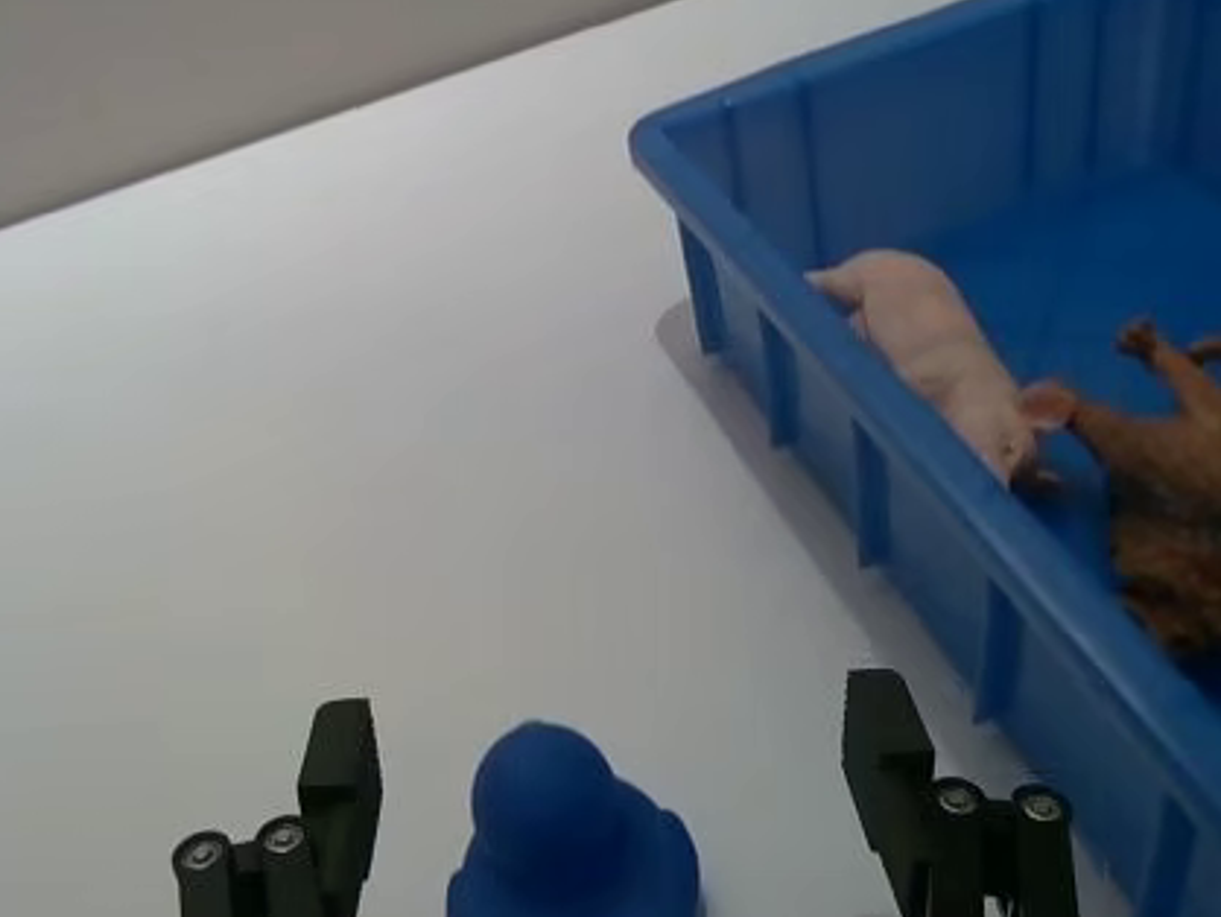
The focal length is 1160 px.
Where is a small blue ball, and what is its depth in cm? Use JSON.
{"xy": [571, 851], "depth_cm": 18.8}
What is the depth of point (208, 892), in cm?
14.9
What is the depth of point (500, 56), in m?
0.545
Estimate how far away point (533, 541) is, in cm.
30.0
